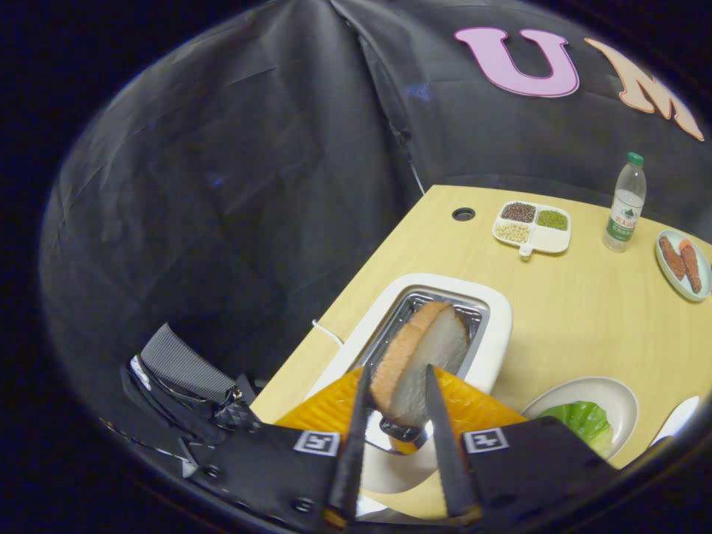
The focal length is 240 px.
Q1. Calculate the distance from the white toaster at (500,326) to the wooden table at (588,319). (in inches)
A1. 9.9 in.

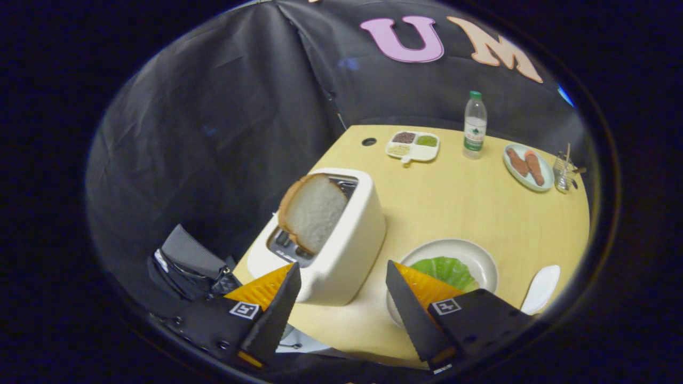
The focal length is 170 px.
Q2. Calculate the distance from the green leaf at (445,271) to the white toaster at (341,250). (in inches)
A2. 7.8 in.

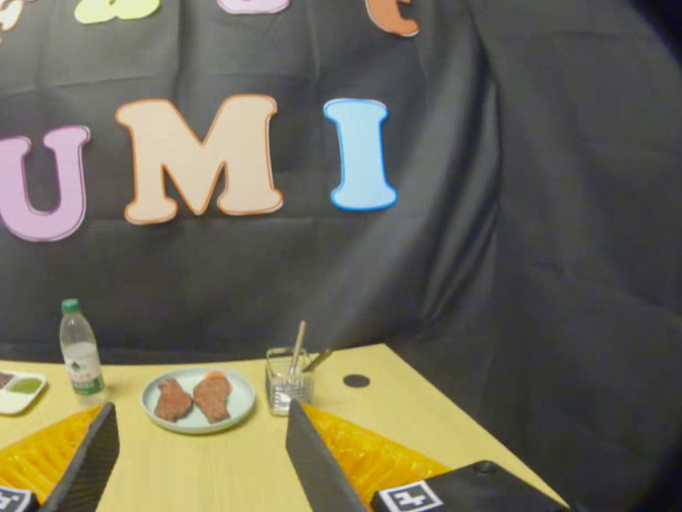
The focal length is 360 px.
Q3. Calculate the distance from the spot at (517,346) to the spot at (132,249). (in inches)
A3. 43.4 in.

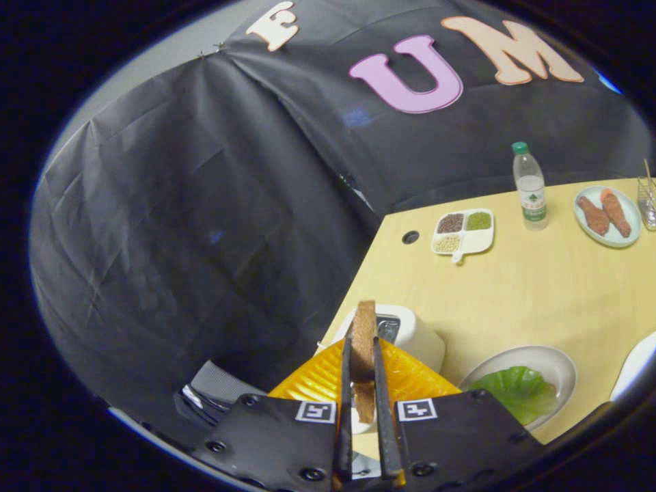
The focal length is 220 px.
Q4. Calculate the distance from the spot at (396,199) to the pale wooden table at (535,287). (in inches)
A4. 26.3 in.

